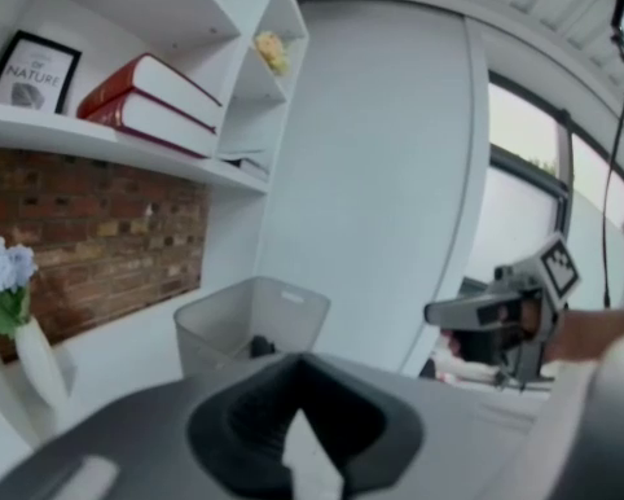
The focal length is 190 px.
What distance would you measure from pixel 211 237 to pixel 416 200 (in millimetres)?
874

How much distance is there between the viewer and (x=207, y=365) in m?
0.265

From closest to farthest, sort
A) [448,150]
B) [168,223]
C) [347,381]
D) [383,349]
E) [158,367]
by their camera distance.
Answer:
1. [347,381]
2. [158,367]
3. [168,223]
4. [448,150]
5. [383,349]

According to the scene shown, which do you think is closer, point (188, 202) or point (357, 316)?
point (188, 202)

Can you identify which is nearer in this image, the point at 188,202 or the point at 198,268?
the point at 188,202

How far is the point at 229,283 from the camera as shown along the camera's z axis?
0.688m

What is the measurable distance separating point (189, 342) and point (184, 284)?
54.9 centimetres

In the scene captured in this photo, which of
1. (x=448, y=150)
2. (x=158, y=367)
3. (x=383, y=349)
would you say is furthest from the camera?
(x=383, y=349)

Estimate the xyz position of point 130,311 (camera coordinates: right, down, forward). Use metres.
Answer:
(-0.594, 0.197, 0.468)

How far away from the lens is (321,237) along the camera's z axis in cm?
91.9

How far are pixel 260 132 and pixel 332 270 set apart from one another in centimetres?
64.8

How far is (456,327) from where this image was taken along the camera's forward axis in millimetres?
173

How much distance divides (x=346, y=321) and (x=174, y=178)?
957mm

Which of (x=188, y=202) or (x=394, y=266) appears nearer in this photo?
(x=188, y=202)

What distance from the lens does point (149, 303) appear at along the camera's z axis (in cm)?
54.7

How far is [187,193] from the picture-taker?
0.619 meters

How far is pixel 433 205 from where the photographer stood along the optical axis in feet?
2.633

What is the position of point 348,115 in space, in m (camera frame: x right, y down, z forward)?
(0.182, -0.638, 0.831)

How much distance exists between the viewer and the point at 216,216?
0.673 m

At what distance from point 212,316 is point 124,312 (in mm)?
363

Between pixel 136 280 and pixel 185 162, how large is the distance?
468 mm

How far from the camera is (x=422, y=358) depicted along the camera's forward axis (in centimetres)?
85.4

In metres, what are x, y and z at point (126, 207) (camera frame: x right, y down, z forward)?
(-0.519, -0.128, 0.410)
